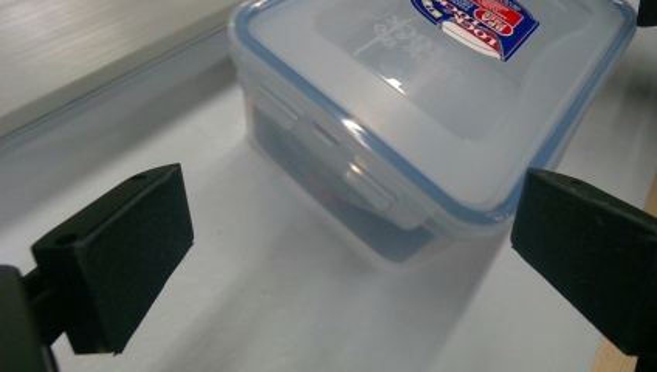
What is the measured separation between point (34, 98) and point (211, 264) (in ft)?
0.365

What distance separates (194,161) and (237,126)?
0.100ft

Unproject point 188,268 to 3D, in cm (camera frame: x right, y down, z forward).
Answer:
(-5.9, 3.5, 14.2)

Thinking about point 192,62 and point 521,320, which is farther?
point 192,62

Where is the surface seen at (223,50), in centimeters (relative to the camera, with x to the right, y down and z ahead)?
(-6.4, -8.4, 20.6)

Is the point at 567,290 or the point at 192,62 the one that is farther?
the point at 192,62

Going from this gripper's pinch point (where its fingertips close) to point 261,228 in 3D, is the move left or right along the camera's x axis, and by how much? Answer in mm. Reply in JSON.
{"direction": "left", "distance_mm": 41}

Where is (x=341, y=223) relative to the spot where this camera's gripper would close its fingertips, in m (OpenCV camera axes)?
(-0.004, 0.016, 0.053)

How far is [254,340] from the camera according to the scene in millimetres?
133

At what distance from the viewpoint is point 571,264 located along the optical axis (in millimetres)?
73

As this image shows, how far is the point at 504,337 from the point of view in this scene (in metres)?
0.152

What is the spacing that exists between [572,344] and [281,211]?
0.493 feet

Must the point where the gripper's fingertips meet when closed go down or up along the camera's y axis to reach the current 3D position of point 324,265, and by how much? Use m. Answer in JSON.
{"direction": "down", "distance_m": 0.034}

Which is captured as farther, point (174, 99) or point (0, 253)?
point (174, 99)

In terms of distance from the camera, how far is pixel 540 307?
0.532 ft

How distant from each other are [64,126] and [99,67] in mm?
34

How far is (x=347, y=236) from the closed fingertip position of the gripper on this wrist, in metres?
0.055

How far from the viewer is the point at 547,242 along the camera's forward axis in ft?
0.255

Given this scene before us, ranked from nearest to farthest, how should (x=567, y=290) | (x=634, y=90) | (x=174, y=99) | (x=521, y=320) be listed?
(x=567, y=290) < (x=521, y=320) < (x=174, y=99) < (x=634, y=90)

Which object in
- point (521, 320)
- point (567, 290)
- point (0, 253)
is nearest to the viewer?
point (567, 290)

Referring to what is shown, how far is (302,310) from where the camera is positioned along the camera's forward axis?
5.59 inches

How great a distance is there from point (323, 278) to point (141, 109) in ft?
0.420

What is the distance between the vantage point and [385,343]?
141mm

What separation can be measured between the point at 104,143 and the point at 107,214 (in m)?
0.122

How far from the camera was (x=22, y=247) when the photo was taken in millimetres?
135

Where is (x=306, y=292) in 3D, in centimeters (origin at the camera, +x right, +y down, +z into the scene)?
(-1.0, 4.6, 14.6)

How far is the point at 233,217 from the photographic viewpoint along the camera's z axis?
15.6 cm
